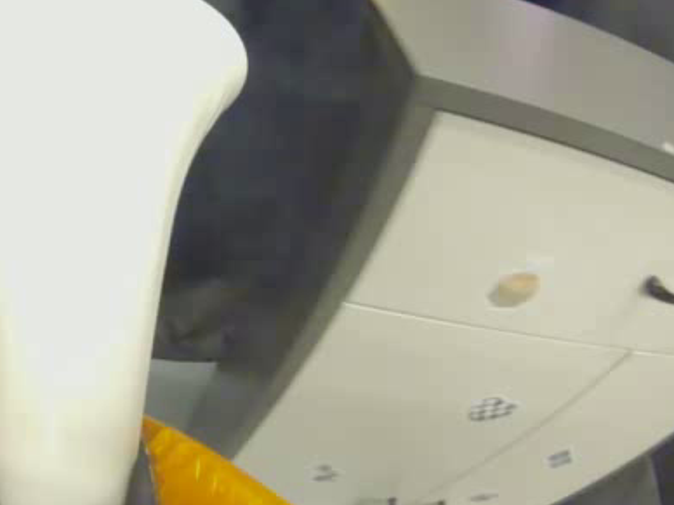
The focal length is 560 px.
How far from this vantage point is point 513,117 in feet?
0.837

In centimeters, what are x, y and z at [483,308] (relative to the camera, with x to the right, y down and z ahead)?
(10.2, 4.2, 36.4)

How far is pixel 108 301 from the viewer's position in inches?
4.63

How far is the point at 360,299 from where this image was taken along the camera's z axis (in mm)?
355

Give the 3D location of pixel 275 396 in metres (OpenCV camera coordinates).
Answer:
(-0.042, 0.133, 0.446)

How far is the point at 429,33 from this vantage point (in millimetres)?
293

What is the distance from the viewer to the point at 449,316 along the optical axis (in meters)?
0.371

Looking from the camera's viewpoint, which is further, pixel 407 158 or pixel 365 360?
pixel 365 360

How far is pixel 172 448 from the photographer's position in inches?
4.82

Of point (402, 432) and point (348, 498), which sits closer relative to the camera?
point (402, 432)

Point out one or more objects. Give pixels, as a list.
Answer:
- white cabinet [558, 261]
- white garment steamer [61, 224]

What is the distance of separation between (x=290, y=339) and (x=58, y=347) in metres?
0.303

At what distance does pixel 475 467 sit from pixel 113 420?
551mm

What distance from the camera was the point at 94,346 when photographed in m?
0.113

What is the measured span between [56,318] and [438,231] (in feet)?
0.772

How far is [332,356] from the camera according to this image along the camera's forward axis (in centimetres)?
40.3

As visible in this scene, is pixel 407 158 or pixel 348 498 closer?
pixel 407 158

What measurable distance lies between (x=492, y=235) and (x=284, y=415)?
25.9cm
